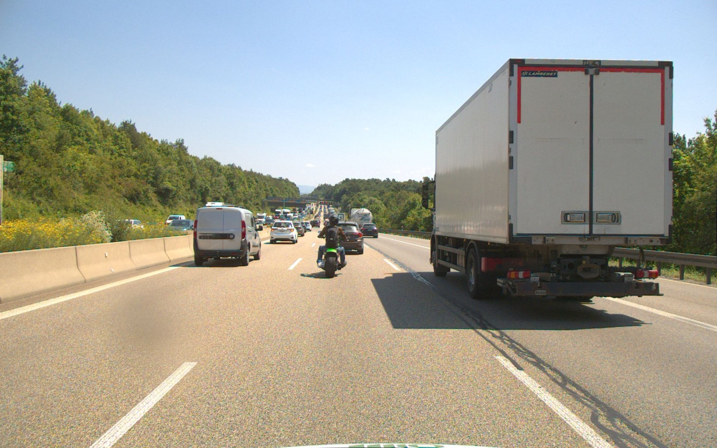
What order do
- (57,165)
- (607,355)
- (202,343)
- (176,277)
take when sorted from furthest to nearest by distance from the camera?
1. (57,165)
2. (176,277)
3. (202,343)
4. (607,355)

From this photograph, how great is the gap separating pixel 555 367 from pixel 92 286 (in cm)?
1079

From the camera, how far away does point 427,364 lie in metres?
6.47

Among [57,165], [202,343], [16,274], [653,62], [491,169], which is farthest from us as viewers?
[57,165]

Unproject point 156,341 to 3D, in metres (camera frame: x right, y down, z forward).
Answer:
(-2.61, 1.45, 7.55)

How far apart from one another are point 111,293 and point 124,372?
22.8 ft

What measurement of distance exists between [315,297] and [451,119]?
538 centimetres

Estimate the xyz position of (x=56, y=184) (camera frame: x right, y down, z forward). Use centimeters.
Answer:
(-3572, -401, 6988)

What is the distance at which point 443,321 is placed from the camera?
9376mm

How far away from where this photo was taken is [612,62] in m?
8.40

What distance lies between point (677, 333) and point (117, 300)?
9553 mm

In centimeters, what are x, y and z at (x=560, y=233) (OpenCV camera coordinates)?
(290, 18, 891)

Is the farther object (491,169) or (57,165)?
(57,165)

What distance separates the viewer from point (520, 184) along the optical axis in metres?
8.86

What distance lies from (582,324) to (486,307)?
7.02ft

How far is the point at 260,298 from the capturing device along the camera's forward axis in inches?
462

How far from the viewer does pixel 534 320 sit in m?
9.43

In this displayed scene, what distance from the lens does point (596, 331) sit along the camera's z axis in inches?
332

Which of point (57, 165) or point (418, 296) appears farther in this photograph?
point (57, 165)

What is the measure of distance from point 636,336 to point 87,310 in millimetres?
8562

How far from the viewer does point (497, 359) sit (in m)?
6.76

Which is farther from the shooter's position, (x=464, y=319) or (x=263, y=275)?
(x=263, y=275)

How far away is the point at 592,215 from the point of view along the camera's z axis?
895 centimetres
